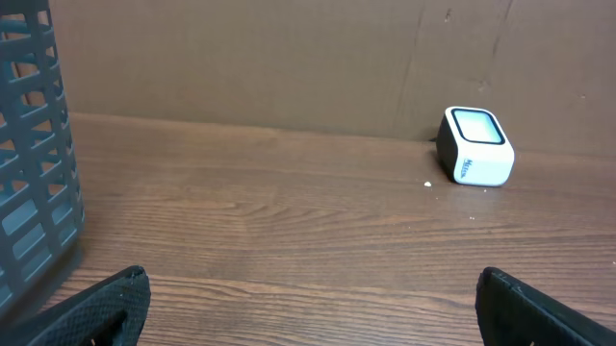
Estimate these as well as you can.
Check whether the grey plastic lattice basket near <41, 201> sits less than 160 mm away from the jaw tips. No.
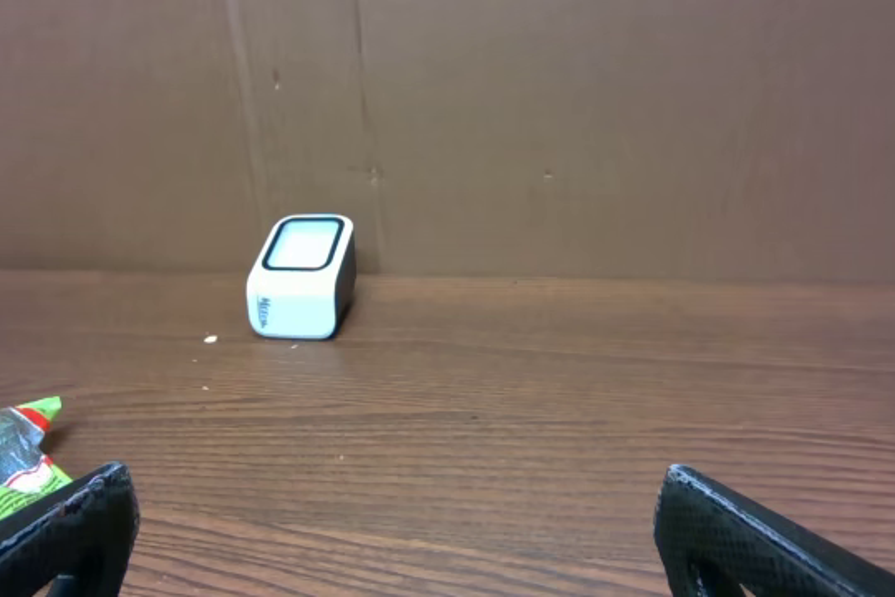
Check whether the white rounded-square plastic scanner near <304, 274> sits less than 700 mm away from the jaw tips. Yes.
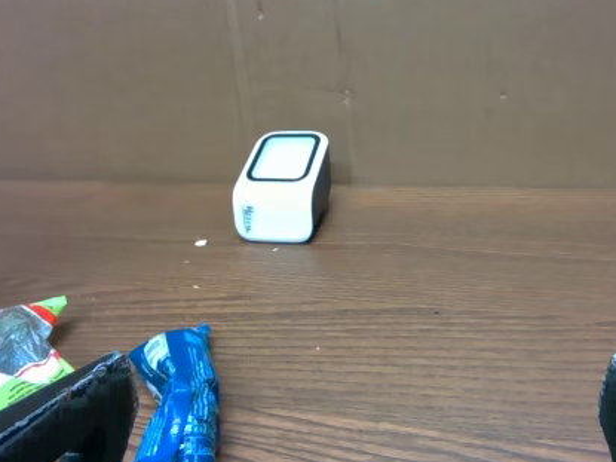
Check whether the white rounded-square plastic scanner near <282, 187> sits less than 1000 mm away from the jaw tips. Yes.
